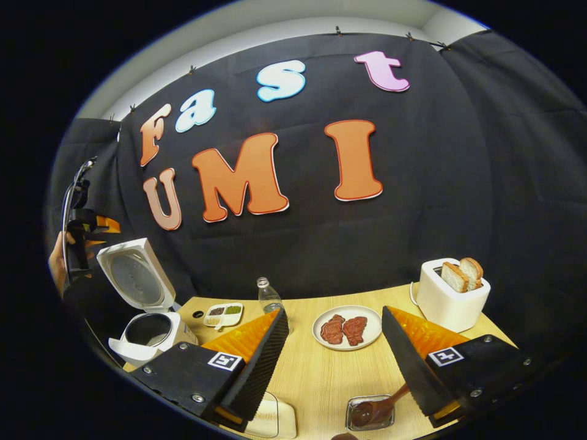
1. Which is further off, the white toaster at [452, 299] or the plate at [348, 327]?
The plate is further.
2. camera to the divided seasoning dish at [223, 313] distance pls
The depth is 65.9 cm.
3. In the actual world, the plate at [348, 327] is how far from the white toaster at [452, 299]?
30.3 cm
